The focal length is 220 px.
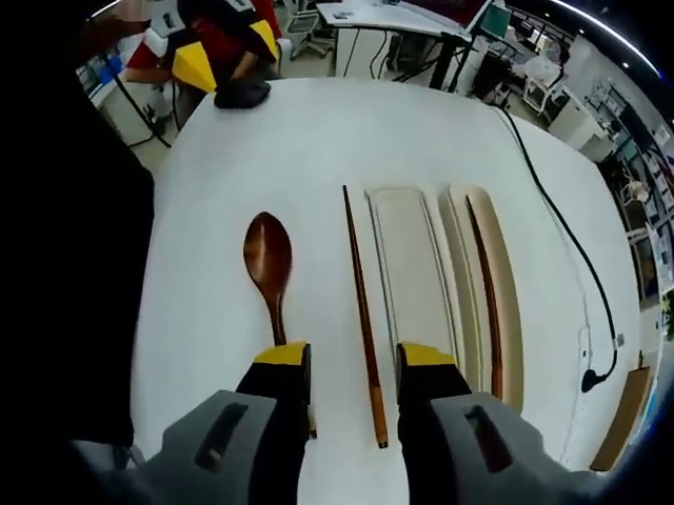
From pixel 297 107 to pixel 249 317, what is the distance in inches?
10.46

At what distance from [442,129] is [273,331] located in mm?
315

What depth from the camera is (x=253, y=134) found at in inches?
9.18

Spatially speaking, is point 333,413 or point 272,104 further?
point 272,104

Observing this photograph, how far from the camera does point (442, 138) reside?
254mm

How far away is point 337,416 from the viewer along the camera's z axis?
0.432 ft

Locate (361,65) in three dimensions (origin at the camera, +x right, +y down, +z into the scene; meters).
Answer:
(0.108, -1.506, 1.415)

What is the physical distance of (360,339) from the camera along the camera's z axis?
15.7 cm

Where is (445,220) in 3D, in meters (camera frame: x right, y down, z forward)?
(0.092, -0.024, 0.197)

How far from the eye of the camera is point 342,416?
0.132 metres

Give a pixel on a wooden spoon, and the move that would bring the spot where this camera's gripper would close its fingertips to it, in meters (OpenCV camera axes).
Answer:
(268,259), offset (-0.073, -0.045, 0.034)

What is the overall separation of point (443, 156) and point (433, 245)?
0.417 ft

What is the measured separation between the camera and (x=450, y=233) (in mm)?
190

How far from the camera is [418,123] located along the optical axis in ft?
0.858

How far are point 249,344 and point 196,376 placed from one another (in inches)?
2.49

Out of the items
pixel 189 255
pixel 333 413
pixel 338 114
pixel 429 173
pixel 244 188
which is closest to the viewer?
pixel 333 413

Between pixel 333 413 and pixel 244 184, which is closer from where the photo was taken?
pixel 333 413

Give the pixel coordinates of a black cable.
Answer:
[555,210]

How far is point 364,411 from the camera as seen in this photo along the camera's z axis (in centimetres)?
13.4
